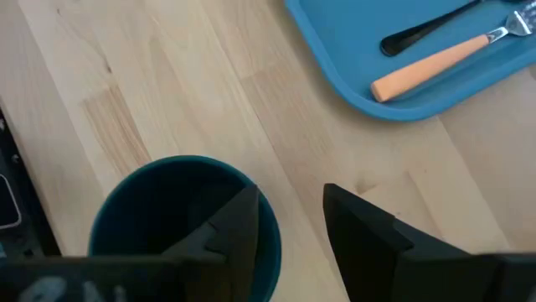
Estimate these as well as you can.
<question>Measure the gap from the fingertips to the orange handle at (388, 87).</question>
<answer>Straight-line range from the fingertips to the orange handle: 15.6 centimeters.</answer>
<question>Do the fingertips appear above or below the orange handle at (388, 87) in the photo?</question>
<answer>The fingertips appear below the orange handle at (388, 87) in the photo.</answer>
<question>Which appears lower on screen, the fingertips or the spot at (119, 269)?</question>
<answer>In the picture, the spot at (119, 269) appears lower than the fingertips.</answer>
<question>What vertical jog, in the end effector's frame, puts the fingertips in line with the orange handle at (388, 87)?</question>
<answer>For the arm to point straight at the orange handle at (388, 87), its up/down shift in the tool frame is 2.8 centimeters up.</answer>
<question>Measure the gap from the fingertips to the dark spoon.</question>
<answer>Straight-line range from the fingertips to the dark spoon: 19.8 centimeters.</answer>
